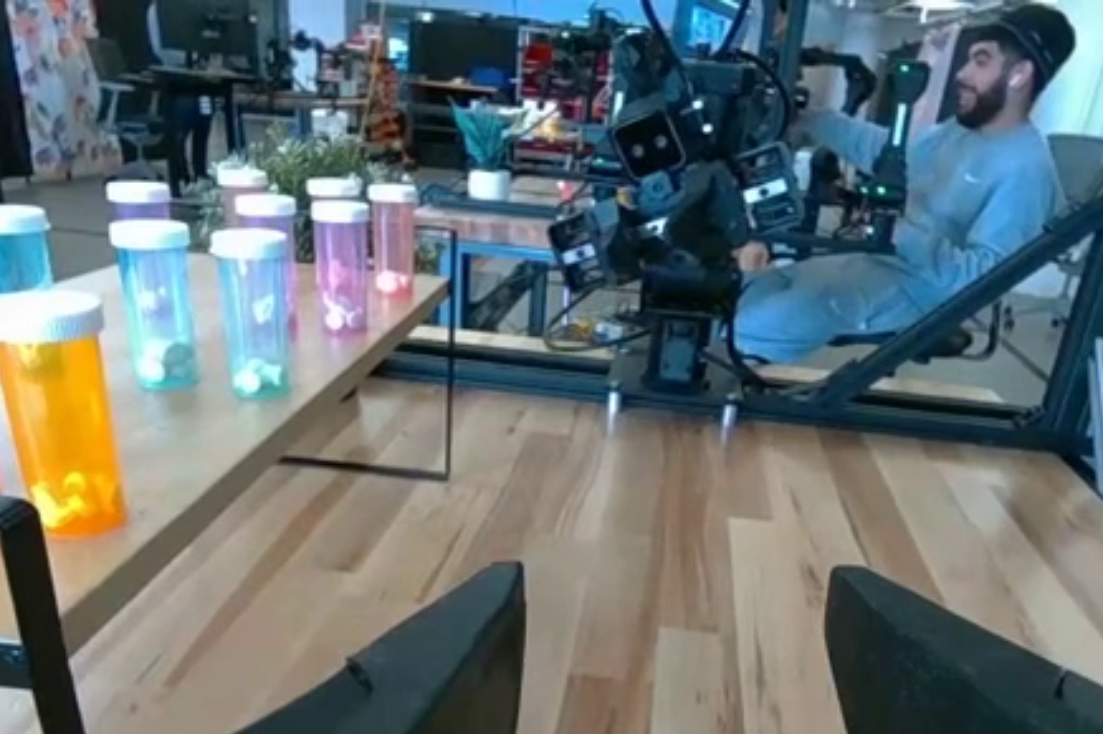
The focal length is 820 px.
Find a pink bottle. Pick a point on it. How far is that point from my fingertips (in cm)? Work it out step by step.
Where the fingertips would meet: at (693, 606), depth: about 11.0 cm
Pink bottle: at (340, 216), depth: about 39.3 cm
Forward = object depth - fingertip depth = 39.3 - 11.0 = 28.3 cm
Right of the fingertips: about -14.3 cm
Down from the fingertips: about -13.7 cm
Total distance = sqrt(forward^2 + right^2 + down^2) = sqrt(28.3^2 + (-14.3)^2 + (-13.7)^2) = 34.5 cm
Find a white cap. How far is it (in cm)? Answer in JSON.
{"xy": [24, 317], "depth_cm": 19.5}
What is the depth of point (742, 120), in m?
0.59
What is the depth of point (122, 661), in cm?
39.4
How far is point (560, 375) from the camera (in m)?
0.79
